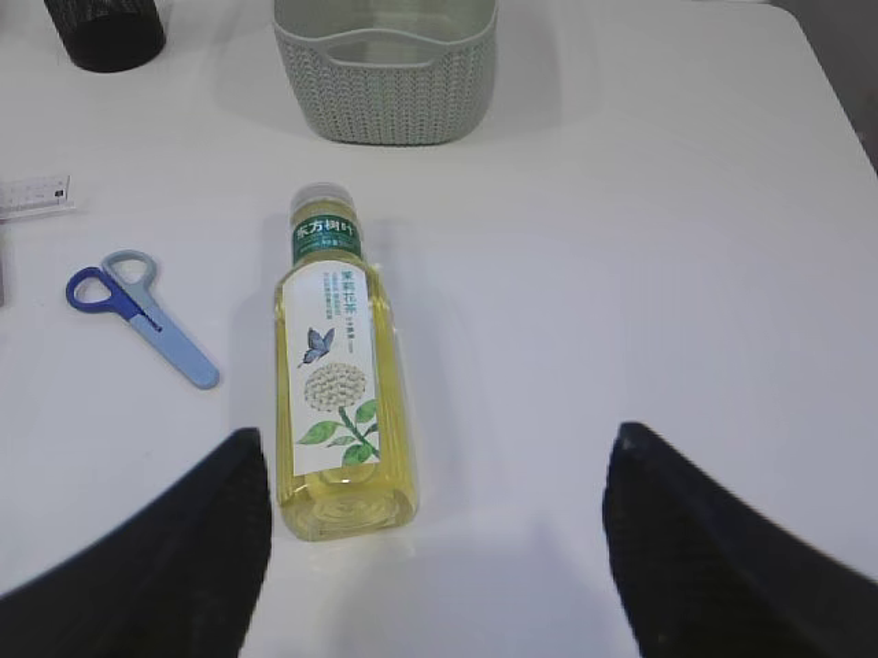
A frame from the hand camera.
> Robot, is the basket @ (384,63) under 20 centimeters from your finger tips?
no
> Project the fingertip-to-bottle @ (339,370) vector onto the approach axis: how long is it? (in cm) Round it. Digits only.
18
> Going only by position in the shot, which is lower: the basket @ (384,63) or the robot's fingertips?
the robot's fingertips
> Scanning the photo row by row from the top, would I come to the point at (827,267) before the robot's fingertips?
yes
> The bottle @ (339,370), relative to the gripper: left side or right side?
left
